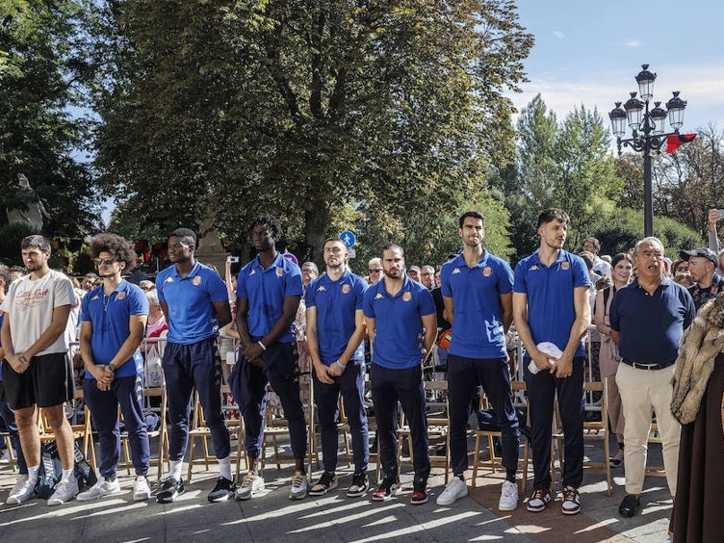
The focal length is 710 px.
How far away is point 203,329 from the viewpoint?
5.89m

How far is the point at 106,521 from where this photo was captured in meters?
5.35

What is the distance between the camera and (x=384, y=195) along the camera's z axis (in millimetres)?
20643

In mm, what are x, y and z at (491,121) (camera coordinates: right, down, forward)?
(3953, -4538, 21536)

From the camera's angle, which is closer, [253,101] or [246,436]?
[246,436]

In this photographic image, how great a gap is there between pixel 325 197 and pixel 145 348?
11.9 m

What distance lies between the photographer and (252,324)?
5.89 meters

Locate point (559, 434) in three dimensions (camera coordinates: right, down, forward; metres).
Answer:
(1.66, 1.37, 5.80)

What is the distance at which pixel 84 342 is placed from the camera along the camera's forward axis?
238 inches

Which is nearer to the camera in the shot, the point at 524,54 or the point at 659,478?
the point at 659,478

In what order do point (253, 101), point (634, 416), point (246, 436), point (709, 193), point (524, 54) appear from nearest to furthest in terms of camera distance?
point (634, 416), point (246, 436), point (253, 101), point (524, 54), point (709, 193)

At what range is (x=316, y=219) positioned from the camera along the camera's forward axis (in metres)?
20.2

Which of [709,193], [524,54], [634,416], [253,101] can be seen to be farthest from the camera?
[709,193]

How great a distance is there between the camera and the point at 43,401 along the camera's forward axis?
5.94 m

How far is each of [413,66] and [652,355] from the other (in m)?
15.7

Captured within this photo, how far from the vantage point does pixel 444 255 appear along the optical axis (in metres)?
32.1

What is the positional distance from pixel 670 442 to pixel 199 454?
190 inches

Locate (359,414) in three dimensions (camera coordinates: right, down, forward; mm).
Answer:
(-16, 1167, 5729)

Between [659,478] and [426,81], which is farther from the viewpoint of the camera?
[426,81]

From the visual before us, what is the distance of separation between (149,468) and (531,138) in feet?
145

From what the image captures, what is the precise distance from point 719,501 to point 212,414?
3.91 m

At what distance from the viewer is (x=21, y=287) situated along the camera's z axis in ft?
19.9

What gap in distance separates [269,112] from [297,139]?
116 centimetres
